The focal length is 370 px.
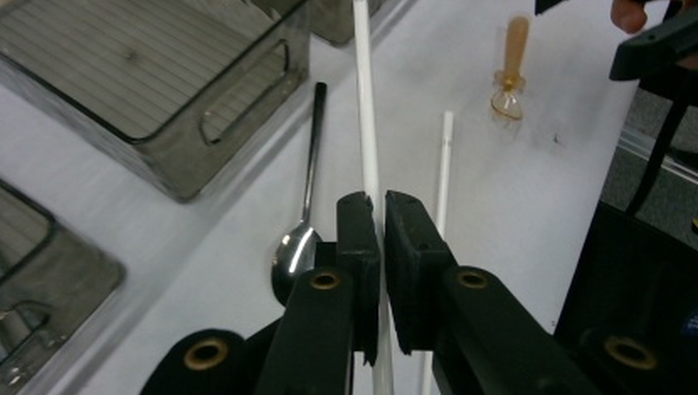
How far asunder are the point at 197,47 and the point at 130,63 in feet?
0.177

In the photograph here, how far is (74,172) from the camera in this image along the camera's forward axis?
0.249m

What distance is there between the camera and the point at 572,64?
0.339 metres

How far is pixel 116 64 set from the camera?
290mm

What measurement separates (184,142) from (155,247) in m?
0.077

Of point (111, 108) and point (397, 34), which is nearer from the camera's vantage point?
point (111, 108)

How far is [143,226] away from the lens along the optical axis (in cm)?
23.7

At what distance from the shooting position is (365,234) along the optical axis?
8.4cm

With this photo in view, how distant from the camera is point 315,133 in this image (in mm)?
274

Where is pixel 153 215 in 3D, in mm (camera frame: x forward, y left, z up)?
(241, 130, -12)

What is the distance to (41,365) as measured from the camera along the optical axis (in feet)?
0.632

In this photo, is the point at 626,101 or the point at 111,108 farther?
the point at 626,101

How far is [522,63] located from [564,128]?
7.5 cm

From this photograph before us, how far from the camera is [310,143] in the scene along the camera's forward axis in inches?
10.85

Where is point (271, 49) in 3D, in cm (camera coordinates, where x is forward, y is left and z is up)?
(23.0, 4.9, 9.4)

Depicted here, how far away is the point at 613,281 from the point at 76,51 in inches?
17.53

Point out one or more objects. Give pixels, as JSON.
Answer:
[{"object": "white chopstick", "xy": [364, 96]}]

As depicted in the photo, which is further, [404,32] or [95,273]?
[404,32]
